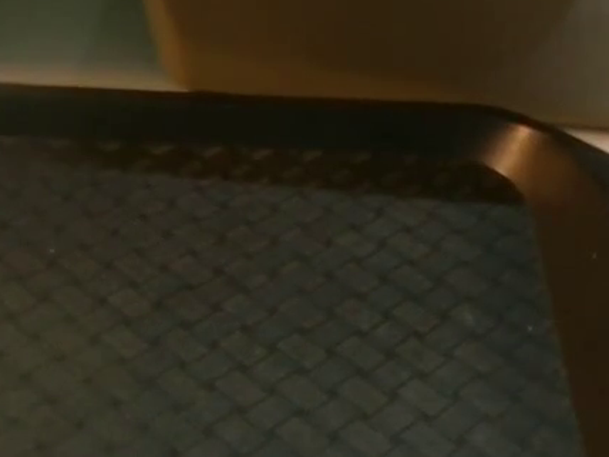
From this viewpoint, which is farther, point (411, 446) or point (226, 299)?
point (226, 299)

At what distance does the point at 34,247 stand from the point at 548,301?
0.457ft

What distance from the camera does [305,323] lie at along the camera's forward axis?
0.331m

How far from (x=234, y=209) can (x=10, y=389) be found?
3.55 inches

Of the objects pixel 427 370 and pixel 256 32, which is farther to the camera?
pixel 256 32

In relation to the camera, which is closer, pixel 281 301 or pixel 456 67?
pixel 281 301

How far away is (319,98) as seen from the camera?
40.0cm

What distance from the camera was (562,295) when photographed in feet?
1.120

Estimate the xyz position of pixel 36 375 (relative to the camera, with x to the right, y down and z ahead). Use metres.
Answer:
(-0.065, 0.036, 0.313)

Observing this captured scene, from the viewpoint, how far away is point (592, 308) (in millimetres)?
326

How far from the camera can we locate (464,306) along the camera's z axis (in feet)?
1.121

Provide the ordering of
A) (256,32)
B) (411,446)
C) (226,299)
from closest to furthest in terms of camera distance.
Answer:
(411,446) < (226,299) < (256,32)

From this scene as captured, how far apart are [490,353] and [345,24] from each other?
11.6 cm

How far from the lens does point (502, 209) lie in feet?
1.236

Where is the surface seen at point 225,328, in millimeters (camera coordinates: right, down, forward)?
(-20, 25, 329)

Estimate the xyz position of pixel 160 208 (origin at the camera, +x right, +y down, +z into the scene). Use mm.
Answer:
(-41, -6, 368)

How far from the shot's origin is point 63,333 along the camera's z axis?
1.064 feet

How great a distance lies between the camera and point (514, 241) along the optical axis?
1.196ft

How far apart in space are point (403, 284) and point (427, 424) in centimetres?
5.3

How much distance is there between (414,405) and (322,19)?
13.1cm

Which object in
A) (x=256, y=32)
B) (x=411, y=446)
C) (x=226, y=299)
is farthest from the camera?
(x=256, y=32)

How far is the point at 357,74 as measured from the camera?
40.3cm

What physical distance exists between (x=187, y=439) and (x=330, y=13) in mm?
147
